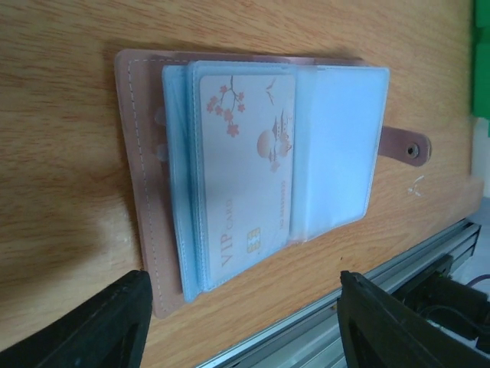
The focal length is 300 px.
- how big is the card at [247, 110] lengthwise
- 0.087 meters
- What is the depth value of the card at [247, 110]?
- 0.122 meters
